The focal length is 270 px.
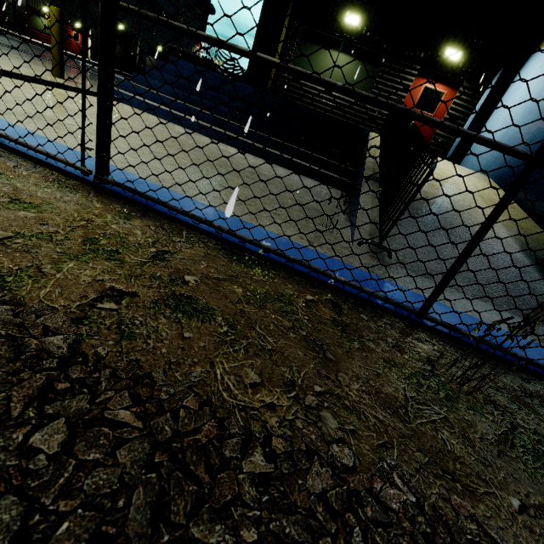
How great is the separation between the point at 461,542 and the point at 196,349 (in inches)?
38.8

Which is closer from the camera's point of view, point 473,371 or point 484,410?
point 484,410

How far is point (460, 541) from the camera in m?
0.76

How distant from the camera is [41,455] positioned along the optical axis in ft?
1.95

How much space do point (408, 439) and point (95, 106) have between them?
255 inches

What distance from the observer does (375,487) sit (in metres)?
0.81

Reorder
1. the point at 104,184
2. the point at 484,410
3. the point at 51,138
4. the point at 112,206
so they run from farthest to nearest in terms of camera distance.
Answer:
the point at 51,138 → the point at 104,184 → the point at 112,206 → the point at 484,410

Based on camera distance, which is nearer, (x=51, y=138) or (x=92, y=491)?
(x=92, y=491)

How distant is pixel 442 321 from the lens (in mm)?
1756

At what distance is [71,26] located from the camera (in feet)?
95.0

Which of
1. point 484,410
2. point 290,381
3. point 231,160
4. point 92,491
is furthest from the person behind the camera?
point 231,160

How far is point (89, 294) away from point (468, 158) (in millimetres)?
11691

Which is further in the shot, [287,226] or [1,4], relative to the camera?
[1,4]

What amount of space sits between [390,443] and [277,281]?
1006 millimetres

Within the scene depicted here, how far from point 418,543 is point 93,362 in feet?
3.48

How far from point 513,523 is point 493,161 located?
9.54 meters

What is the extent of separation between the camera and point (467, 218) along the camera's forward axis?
4371 millimetres

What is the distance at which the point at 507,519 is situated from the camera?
882 millimetres

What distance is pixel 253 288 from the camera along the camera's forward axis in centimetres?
156

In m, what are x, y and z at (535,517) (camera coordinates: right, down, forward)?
(0.90, 0.83, 0.92)

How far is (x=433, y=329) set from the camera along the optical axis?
181 centimetres

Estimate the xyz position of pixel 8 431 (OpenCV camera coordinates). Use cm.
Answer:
(-60, 36, 62)

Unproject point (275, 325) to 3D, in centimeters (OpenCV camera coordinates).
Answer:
(2, 26, 134)
